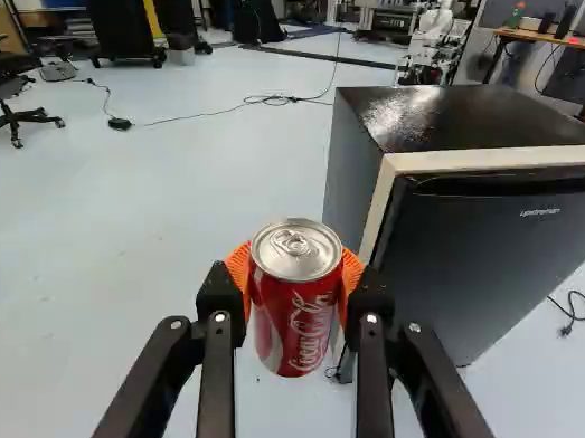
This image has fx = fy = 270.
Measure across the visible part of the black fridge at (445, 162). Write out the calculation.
Actual span ≈ 59.3 cm
Edge pixels: (374, 87), (559, 282)
Apparent span = √((559 - 374)² + (282 - 87)²) = 269 px
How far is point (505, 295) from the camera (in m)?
0.58
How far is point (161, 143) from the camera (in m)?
2.10
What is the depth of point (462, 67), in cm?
317.3
